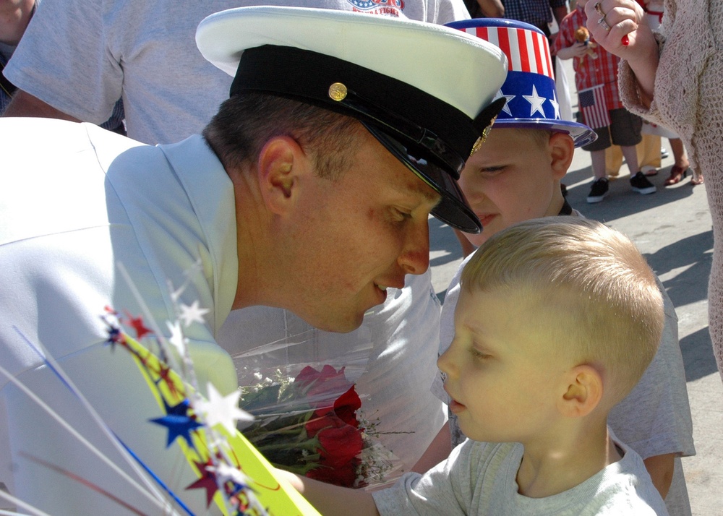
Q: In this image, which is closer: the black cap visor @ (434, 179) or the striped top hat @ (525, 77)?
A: the black cap visor
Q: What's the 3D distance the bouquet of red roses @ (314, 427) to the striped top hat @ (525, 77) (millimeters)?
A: 491 mm
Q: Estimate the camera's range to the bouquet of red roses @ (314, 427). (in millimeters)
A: 1149 mm
